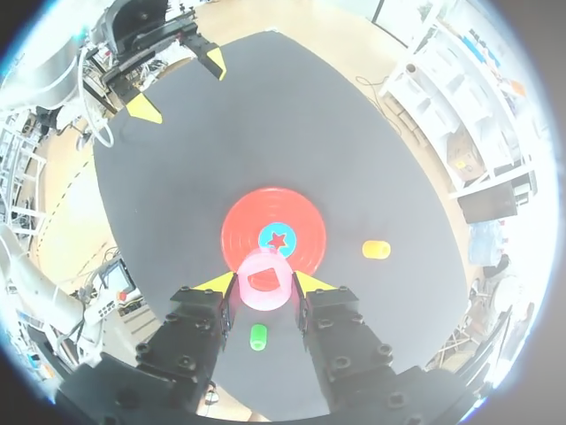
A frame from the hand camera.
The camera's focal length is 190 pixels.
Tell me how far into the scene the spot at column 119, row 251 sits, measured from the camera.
Approximately 29.8 centimetres.
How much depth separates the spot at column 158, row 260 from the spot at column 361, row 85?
89.2 centimetres farther.
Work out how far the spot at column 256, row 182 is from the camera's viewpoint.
32.2 centimetres.
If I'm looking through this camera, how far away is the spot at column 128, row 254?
29.8 centimetres.
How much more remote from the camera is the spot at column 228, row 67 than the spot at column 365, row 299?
I'd say 7.2 centimetres.
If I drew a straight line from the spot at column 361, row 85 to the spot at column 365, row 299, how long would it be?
It's about 159.9 centimetres.
